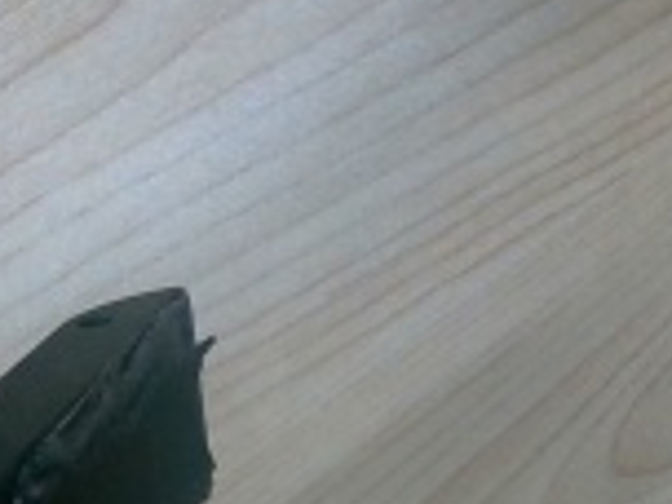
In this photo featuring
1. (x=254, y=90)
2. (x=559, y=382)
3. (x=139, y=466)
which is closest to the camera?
(x=139, y=466)

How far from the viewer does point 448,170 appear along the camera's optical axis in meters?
0.189

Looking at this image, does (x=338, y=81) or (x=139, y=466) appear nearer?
(x=139, y=466)

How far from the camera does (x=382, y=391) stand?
18.2 centimetres

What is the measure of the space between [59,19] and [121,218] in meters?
0.043

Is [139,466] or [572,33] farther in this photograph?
[572,33]

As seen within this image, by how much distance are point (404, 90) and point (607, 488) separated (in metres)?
0.087

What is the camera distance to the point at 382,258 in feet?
0.615

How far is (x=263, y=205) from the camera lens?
193 mm

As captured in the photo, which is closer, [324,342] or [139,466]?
[139,466]

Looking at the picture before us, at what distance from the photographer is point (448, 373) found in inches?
7.13

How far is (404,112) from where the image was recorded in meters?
0.192

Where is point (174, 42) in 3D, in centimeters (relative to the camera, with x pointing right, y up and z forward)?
(-3.0, 4.1, 20.2)

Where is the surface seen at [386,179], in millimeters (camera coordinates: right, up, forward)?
(11, 14, 190)

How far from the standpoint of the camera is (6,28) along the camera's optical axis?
8.21 inches

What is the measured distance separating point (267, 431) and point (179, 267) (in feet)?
0.119

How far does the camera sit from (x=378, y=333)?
0.185m

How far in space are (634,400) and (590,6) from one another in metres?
0.078

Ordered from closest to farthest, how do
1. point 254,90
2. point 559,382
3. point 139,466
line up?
point 139,466, point 559,382, point 254,90

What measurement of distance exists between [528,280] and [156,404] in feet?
0.336

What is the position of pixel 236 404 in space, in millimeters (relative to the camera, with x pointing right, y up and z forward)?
(-18, -29, 187)

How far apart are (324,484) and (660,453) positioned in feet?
0.210

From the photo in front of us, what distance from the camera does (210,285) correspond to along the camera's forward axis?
19.2cm
